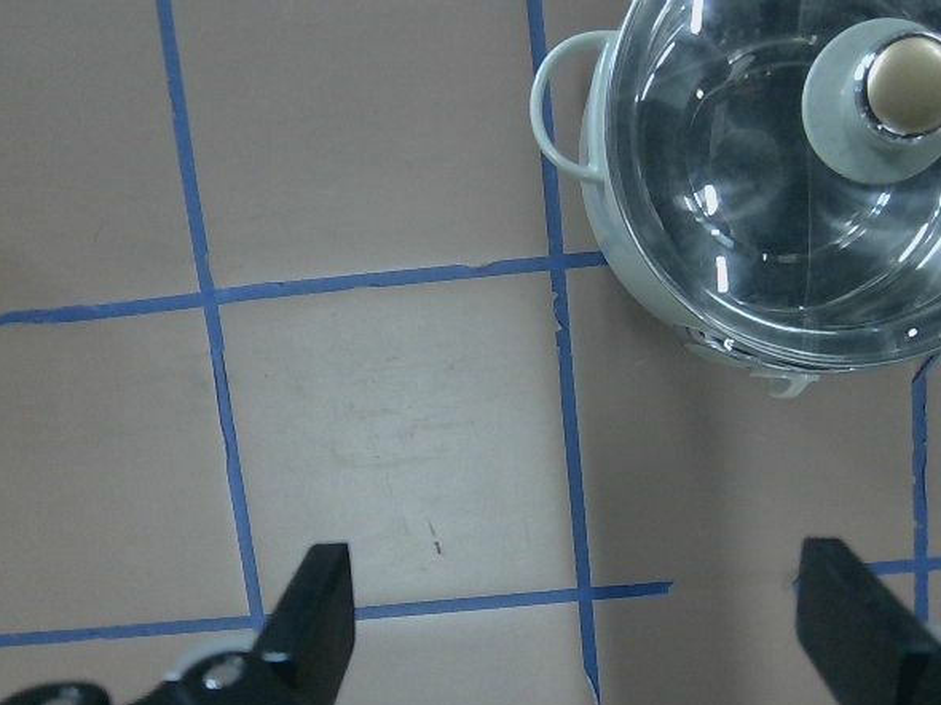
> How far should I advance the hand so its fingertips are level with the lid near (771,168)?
0.325 m
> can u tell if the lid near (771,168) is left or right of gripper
Right
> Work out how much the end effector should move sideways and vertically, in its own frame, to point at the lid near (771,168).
Right 0.133 m, then up 0.104 m
